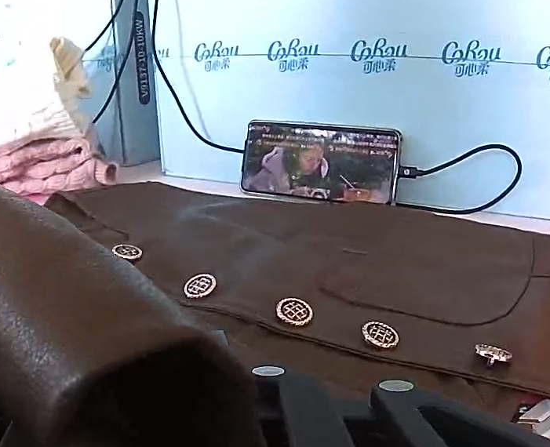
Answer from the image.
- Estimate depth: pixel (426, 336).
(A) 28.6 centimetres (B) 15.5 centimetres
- (A) 28.6 centimetres
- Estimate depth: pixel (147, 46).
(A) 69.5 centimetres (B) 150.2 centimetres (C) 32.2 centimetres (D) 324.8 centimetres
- (A) 69.5 centimetres
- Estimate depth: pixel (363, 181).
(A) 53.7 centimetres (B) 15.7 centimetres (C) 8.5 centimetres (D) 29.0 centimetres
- (A) 53.7 centimetres
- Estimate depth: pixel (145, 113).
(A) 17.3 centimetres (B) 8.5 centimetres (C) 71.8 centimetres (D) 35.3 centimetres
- (C) 71.8 centimetres
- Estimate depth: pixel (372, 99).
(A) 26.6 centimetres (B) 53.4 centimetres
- (B) 53.4 centimetres
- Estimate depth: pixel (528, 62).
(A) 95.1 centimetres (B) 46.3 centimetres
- (B) 46.3 centimetres
